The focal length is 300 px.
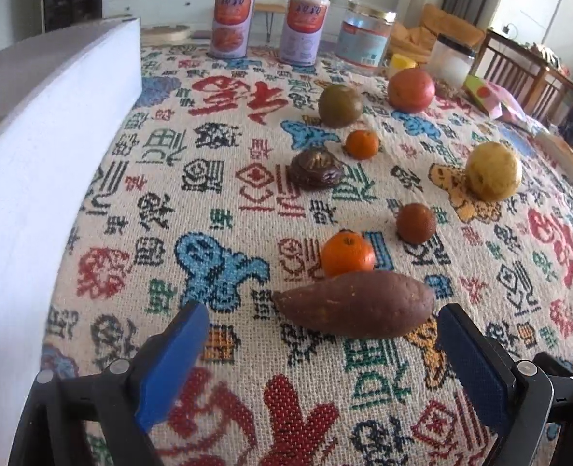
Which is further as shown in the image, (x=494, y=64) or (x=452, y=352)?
(x=494, y=64)

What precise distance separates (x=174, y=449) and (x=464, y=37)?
8.445 ft

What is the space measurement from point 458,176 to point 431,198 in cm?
7.5

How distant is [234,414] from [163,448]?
0.139ft

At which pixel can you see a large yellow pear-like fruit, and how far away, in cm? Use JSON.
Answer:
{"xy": [493, 170], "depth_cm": 23.4}

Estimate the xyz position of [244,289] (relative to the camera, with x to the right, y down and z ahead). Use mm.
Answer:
(-26, 33, 175)

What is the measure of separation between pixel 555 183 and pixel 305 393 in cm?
52.4

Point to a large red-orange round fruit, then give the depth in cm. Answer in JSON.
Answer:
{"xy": [410, 90], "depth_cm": 33.6}

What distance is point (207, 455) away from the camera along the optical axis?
0.111 meters

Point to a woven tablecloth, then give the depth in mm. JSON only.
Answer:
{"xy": [238, 384], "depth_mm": 138}

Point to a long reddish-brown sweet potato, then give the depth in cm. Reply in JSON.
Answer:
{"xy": [354, 304], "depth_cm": 14.3}

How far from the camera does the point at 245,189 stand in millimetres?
229

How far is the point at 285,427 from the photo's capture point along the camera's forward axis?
0.127 m

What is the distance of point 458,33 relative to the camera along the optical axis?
1.616 m

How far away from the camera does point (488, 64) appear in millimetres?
1674

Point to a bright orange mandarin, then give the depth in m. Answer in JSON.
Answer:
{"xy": [347, 254], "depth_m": 0.172}

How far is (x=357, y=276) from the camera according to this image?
15.0 centimetres

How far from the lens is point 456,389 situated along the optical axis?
0.470 ft

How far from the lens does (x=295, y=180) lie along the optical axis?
23.2 centimetres

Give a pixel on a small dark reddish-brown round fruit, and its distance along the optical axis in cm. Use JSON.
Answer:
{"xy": [415, 222], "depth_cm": 20.2}

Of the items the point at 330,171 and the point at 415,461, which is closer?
the point at 415,461

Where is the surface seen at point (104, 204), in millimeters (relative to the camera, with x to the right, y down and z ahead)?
(-141, -20, 198)

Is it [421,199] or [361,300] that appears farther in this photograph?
[421,199]
